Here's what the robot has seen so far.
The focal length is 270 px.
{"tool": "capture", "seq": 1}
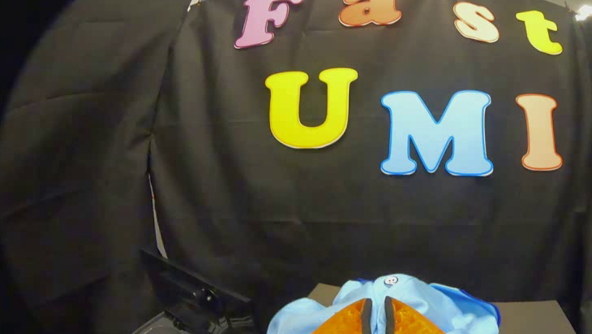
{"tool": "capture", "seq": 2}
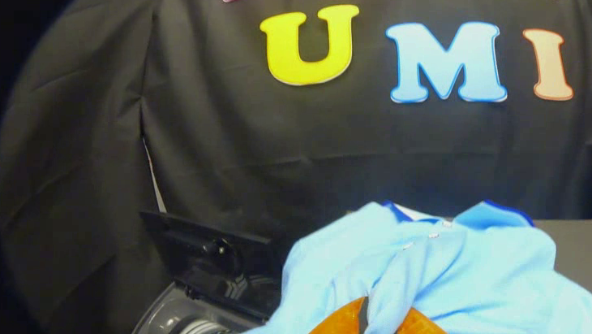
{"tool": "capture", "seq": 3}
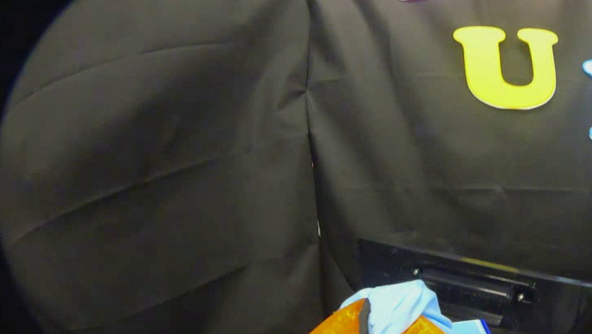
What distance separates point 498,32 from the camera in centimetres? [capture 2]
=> That's 53.6cm.
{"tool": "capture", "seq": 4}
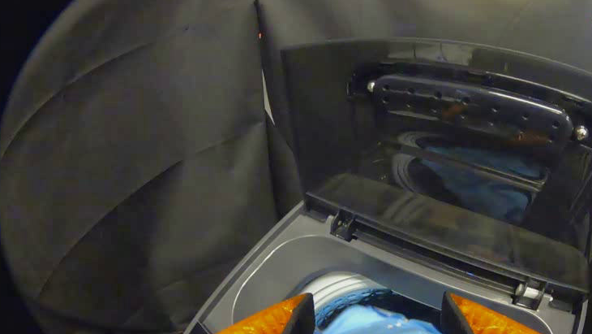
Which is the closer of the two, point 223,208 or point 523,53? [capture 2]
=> Point 523,53 is in front.
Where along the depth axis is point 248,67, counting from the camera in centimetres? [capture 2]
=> Roughly 85.4cm.
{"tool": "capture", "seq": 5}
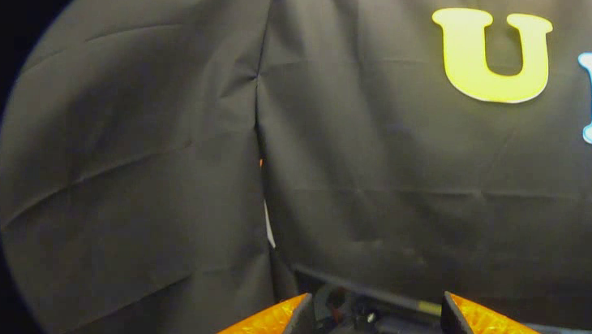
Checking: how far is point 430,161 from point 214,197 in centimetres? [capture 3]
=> approx 64.8cm
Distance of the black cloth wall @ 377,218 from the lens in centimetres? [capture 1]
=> Maybe 81.4cm.
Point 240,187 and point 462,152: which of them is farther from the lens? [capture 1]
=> The more distant is point 240,187.
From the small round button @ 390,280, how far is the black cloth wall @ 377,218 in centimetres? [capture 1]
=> 71.6cm or so.
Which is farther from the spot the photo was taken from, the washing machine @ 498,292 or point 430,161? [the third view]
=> Point 430,161 is farther.
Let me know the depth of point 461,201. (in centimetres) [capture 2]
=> 74.0cm, roughly.
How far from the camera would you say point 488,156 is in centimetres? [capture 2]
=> About 66.3cm.
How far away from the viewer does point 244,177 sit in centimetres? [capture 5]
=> 72.2cm from the camera.
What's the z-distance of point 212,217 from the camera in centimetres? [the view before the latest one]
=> Depth: 72.9cm.
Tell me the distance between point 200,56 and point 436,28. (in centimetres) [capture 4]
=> Straight line: 58.3cm.
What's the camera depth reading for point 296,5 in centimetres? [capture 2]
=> Depth: 75.9cm.
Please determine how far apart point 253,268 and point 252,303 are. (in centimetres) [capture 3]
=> approx 13.9cm
